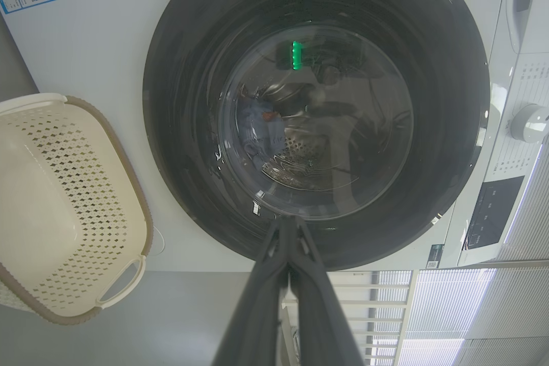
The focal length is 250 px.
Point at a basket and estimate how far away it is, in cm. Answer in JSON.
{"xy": [60, 223], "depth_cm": 42.1}
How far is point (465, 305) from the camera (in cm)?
155.1
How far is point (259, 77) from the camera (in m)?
0.358
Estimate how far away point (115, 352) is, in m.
0.504
